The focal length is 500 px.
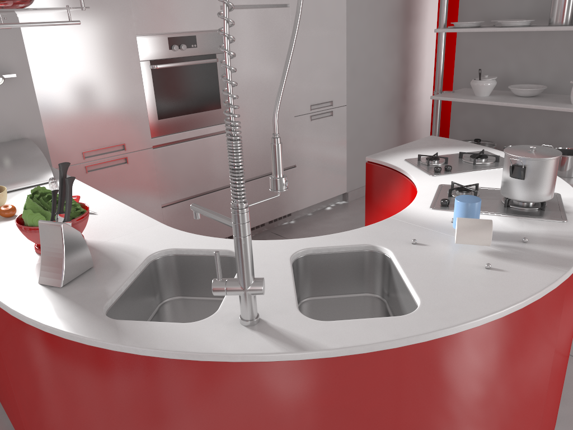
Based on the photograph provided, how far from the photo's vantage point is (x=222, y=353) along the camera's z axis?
110cm

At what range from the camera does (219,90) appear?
3287 mm

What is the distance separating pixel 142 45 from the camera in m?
2.86

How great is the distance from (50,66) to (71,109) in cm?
24

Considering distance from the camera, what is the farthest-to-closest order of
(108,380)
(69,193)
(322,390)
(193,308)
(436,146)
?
1. (436,146)
2. (193,308)
3. (69,193)
4. (108,380)
5. (322,390)

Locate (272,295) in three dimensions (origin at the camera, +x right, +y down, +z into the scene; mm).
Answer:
(-37, 216, 1324)

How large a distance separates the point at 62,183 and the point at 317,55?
9.09 feet

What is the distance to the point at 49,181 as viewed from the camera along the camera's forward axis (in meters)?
2.24

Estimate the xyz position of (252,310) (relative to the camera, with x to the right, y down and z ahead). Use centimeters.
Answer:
(-8, 23, 119)

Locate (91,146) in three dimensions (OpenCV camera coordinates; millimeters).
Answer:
(-1102, -387, 2803)

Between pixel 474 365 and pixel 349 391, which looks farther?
pixel 474 365

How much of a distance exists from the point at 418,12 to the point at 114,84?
2.98 meters

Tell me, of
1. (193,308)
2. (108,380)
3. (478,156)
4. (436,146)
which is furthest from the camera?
(436,146)

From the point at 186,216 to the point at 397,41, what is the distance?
2.50 m

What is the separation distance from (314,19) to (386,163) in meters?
1.75

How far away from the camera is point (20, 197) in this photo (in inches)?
86.7

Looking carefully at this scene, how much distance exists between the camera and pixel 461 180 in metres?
2.14

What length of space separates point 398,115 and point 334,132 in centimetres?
89

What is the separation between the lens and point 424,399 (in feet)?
3.96

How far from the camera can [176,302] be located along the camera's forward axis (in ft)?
5.48

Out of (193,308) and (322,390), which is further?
(193,308)

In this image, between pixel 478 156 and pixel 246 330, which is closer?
pixel 246 330

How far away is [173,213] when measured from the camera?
3.28m
